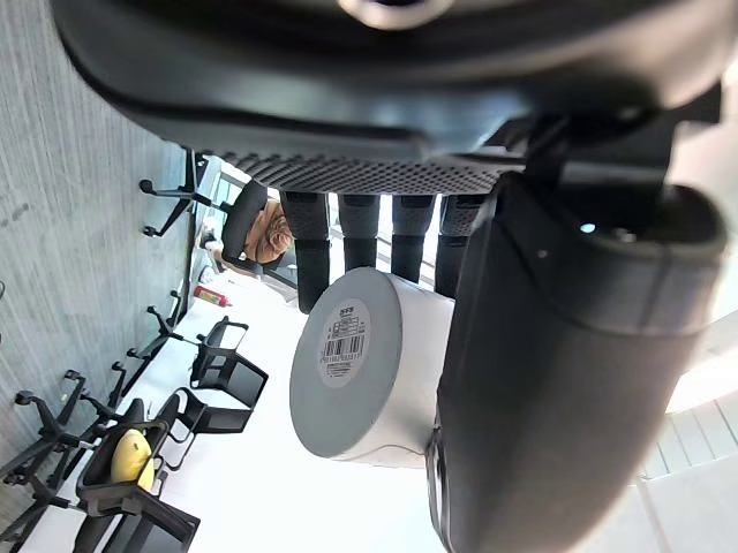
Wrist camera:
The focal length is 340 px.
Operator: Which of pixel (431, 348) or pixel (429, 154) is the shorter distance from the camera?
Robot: Pixel (429, 154).
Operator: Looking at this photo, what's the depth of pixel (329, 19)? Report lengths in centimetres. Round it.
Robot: About 4 centimetres.
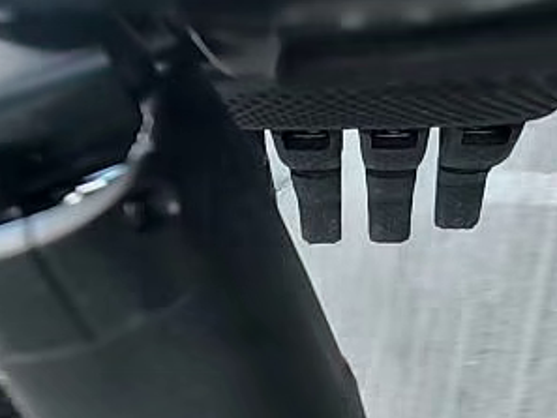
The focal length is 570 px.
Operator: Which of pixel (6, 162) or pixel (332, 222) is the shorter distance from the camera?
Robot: Pixel (6, 162).
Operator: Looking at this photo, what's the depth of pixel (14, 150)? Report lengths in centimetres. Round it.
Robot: About 6 centimetres.
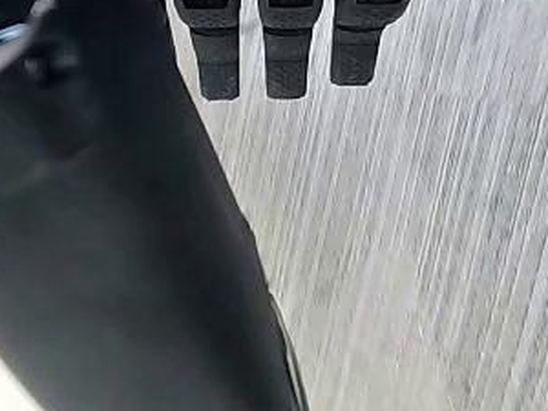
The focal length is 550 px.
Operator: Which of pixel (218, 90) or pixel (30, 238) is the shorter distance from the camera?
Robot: Pixel (30, 238).
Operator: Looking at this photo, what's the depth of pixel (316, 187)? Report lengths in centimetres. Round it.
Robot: About 98 centimetres.
